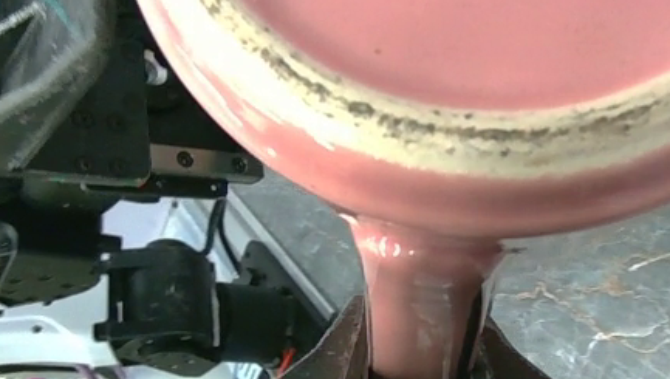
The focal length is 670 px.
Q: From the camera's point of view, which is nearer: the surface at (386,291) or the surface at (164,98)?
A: the surface at (386,291)
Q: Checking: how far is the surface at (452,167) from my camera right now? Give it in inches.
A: 2.4 inches
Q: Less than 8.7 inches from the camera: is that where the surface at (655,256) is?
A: no
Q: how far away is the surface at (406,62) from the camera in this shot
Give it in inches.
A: 2.5 inches
